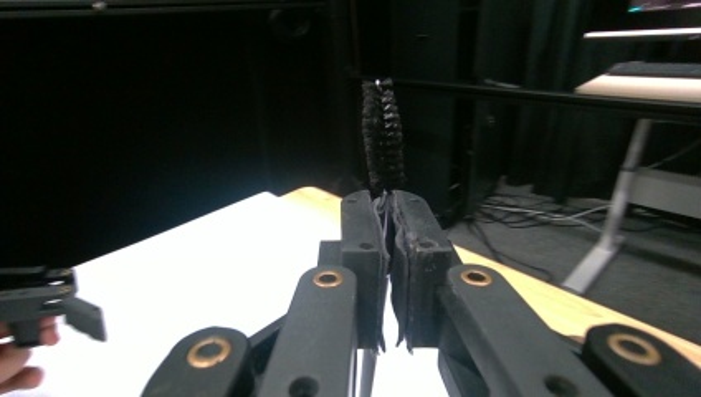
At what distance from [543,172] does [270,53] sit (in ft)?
4.737

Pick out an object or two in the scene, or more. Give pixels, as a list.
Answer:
- black bristle brush (381, 138)

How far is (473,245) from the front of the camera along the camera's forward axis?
157.4cm

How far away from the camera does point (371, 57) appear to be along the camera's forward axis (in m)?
1.405

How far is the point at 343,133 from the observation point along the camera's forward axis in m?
1.521

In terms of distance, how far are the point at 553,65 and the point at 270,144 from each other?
131.1 centimetres

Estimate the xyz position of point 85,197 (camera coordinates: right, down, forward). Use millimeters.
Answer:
(-752, -1, 1012)

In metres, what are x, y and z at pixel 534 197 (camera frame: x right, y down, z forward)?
(1.001, -0.003, 1.939)

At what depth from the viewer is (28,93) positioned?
86.9 centimetres

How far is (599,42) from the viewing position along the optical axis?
128.5 centimetres

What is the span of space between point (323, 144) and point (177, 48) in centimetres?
69.5

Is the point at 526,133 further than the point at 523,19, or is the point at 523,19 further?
the point at 526,133

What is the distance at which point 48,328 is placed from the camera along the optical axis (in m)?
0.259

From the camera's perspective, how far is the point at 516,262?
1.455 metres

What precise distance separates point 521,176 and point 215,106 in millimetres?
1636

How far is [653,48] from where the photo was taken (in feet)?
3.944

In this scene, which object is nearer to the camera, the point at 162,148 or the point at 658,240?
the point at 162,148

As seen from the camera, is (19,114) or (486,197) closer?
(19,114)
